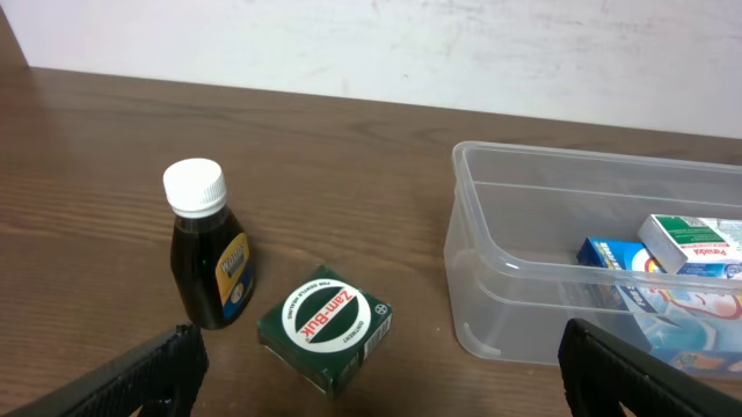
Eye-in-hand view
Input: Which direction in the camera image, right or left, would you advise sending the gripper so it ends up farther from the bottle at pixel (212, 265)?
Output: Right
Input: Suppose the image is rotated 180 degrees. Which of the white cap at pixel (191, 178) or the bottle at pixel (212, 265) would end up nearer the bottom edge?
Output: The white cap
